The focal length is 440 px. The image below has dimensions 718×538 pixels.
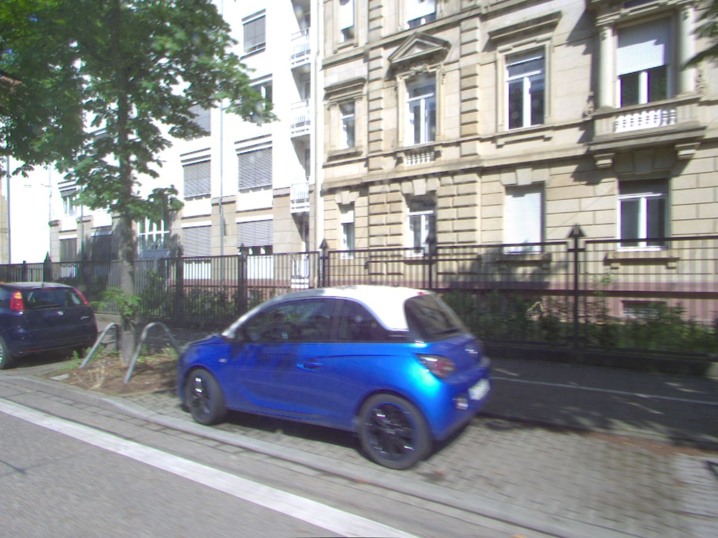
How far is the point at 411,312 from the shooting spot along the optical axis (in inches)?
156

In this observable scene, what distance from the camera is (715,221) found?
11188 millimetres

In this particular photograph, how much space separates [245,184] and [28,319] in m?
12.6

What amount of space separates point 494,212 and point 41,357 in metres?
12.3

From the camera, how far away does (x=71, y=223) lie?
27261mm

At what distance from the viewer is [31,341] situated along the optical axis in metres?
7.67

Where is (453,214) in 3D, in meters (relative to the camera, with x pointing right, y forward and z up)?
(3.02, 14.32, 1.69)

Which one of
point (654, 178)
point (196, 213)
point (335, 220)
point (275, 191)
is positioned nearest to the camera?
point (654, 178)

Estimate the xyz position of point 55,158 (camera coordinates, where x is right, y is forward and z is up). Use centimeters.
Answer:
(-437, 623, 153)

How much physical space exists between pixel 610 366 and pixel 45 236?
40.0m

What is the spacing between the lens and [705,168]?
37.1 ft

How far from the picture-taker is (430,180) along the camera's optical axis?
48.3 ft

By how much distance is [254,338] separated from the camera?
15.3 feet

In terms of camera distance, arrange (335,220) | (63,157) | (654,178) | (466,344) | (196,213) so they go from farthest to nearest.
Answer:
(196,213) → (335,220) → (654,178) → (63,157) → (466,344)

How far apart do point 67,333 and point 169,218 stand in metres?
17.9

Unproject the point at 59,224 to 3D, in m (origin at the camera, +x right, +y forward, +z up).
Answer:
(-19.11, 27.55, 2.71)

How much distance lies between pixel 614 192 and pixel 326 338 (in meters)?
11.2

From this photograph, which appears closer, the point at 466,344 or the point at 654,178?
the point at 466,344

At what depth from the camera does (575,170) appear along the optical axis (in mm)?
12735

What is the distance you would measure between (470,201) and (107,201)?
1046cm

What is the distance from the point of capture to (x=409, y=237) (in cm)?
1543

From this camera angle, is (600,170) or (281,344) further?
(600,170)

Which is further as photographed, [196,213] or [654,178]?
[196,213]
